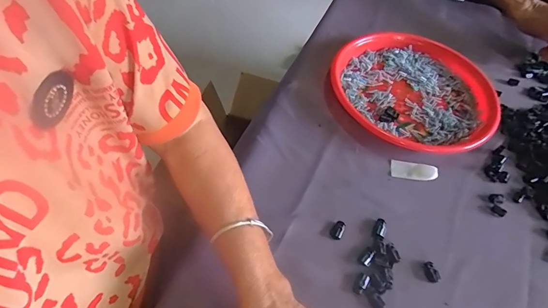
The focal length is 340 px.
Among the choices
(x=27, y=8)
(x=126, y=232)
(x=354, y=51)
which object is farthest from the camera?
(x=354, y=51)

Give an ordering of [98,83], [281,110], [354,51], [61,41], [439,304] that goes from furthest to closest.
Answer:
[354,51], [281,110], [439,304], [98,83], [61,41]

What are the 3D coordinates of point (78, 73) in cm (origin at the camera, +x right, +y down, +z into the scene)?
(-12.9, -5.3, 22.6)

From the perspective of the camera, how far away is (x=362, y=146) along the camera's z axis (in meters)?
0.46

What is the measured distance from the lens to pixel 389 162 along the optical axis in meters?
0.45

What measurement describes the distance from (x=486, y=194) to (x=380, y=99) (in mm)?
187

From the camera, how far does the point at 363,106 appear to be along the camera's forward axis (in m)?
0.49

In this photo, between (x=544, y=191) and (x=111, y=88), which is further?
(x=544, y=191)

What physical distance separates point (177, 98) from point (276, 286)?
17.9cm

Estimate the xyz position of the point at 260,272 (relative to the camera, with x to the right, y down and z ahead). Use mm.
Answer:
(-11, 99, 289)

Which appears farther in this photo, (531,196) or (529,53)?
(529,53)

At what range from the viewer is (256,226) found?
30.8 cm

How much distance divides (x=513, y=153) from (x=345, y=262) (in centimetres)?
29.4

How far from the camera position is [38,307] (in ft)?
0.79

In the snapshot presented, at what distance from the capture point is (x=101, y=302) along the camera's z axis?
305mm

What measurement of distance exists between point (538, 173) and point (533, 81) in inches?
7.98

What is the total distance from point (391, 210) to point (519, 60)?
1.317 ft

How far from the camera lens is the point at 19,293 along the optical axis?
21.4 cm

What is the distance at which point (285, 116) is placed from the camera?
48.0cm

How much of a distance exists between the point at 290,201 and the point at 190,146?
0.14 m

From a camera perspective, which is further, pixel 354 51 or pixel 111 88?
pixel 354 51

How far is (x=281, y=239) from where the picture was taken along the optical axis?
372 mm

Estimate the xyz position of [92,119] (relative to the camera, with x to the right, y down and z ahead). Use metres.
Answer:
(-0.137, -0.026, 0.260)
